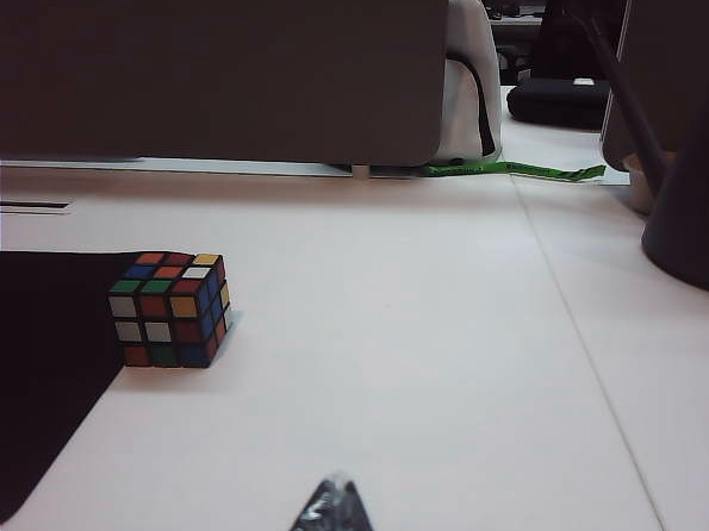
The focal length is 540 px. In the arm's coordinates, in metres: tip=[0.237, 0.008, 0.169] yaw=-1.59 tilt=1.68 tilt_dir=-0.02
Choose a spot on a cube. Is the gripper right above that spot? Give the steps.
Cube: pixel (170, 310)
Spot straight below the gripper: below the picture
Error right in the picture ≈ -0.132 m
Error up in the picture ≈ 0.228 m
Picture right, in the arm's axes = (cos(yaw), sin(yaw)) = (cos(-1.59), sin(-1.59)) = (-0.019, -1.000)
Picture up, in the arm's axes = (-sin(yaw), cos(yaw)) = (1.000, -0.019)
Move = error right × picture right + error up × picture up = -0.132 × (-0.019, -1.000) + 0.228 × (1.000, -0.019) = (0.231, 0.128) m
Goal = tip + move = (0.237, 0.008) + (0.231, 0.128) = (0.468, 0.136) m
Length of the move = √(0.231² + 0.128²) = 0.264 m
Lined up (within 0.02 m)? 0.264 ≥ 0.02, so no
